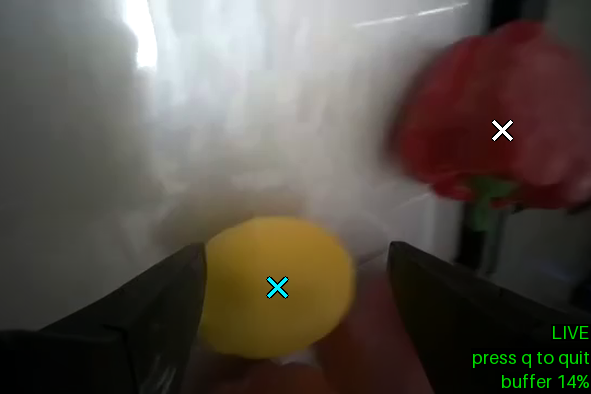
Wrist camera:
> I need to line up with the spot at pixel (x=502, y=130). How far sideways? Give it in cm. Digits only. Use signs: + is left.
-7.8
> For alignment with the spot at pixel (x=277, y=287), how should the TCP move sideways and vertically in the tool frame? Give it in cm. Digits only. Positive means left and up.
[0.6, -1.4]
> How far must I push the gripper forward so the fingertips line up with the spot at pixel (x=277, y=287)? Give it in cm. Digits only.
0.7
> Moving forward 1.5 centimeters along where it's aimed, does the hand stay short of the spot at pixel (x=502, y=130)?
Yes
